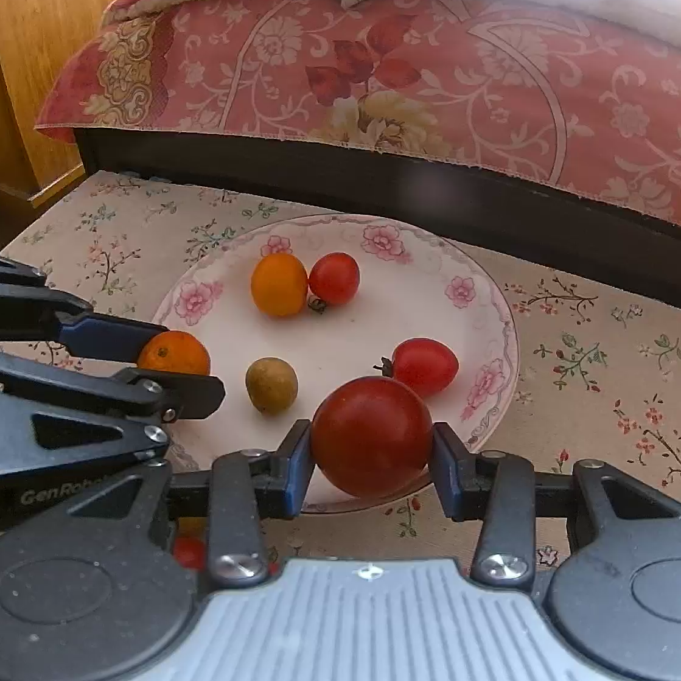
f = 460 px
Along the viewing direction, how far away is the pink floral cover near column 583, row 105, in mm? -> ~225 mm.
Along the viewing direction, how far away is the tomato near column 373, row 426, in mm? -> ~123 mm.
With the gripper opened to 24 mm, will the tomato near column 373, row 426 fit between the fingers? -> No.
